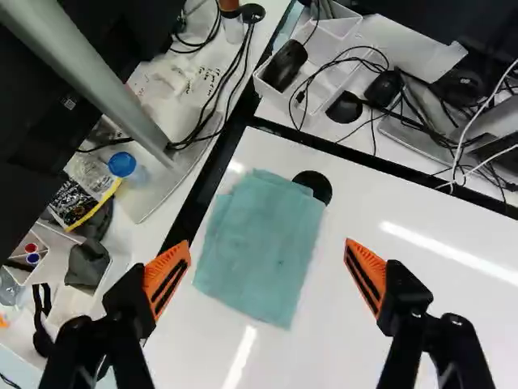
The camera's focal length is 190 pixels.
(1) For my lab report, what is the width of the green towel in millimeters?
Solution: 199
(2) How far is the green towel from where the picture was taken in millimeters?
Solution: 366
